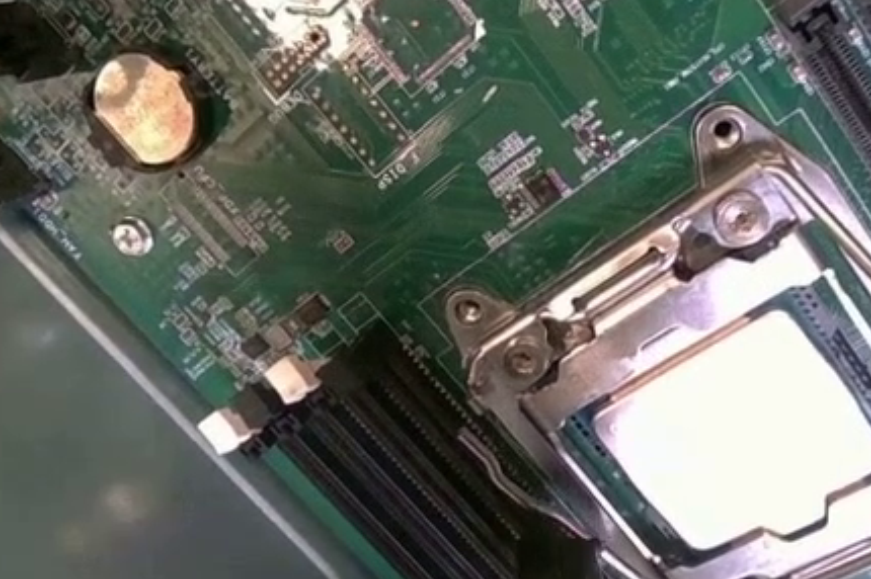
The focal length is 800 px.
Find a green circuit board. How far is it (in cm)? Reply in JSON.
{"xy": [458, 94], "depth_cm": 13.6}
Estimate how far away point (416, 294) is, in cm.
15.4
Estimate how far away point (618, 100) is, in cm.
13.2
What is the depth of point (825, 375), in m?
0.14
